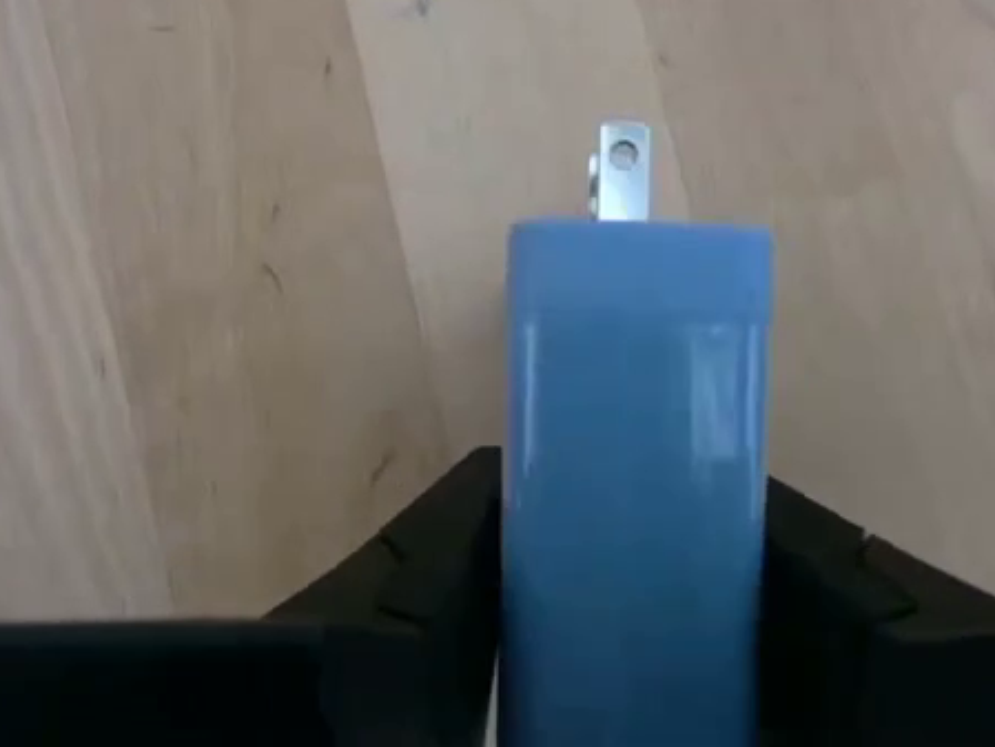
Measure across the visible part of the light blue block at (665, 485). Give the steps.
Real span ≈ 2.6 cm
Edge pixels: (506, 482), (763, 487)
Apparent span = √((763 − 506)² + (487 − 482)²) = 257 px
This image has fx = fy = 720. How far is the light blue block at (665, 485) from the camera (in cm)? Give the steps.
Distance = focal length × real span / apparent span = 720 × 2.6 / 257 = 7.3 cm
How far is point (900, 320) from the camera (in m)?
0.116
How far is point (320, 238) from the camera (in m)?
0.112
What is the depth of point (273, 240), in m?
0.112
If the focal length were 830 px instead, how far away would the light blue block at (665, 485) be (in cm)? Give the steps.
Distance = focal length × real span / apparent span = 830 × 2.6 / 257 = 8.4 cm
